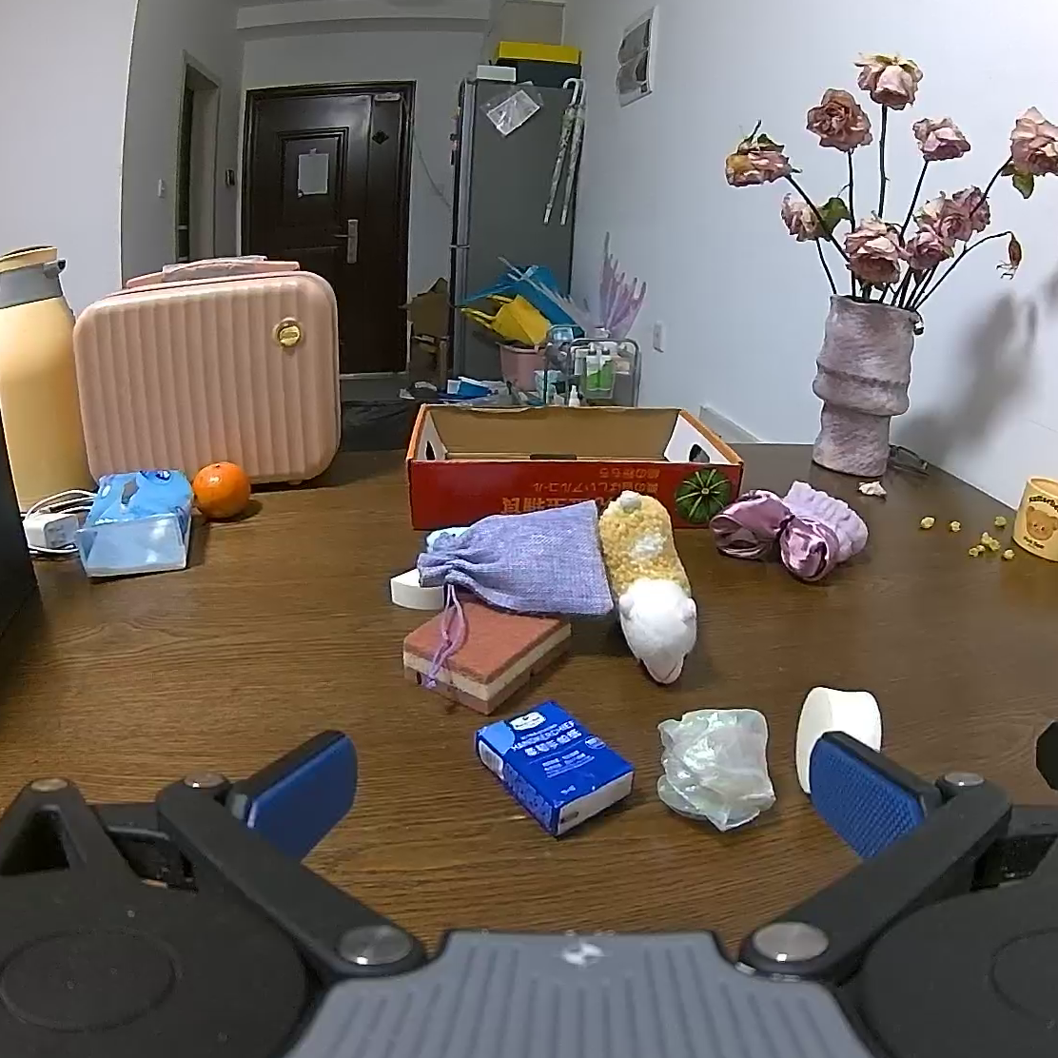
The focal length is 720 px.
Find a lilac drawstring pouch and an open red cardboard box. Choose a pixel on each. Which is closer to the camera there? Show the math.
Lilac drawstring pouch: pixel (517, 559), depth ≈ 48.0 cm
Open red cardboard box: pixel (570, 480), depth ≈ 67.6 cm
Compare the depths: 48.0 < 67.6
Answer: lilac drawstring pouch
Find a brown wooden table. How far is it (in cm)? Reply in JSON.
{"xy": [162, 614], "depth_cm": 50.5}
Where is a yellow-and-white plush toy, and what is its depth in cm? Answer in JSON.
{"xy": [651, 584], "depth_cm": 47.9}
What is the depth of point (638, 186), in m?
2.285
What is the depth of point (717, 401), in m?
1.858
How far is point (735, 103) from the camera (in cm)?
154.5
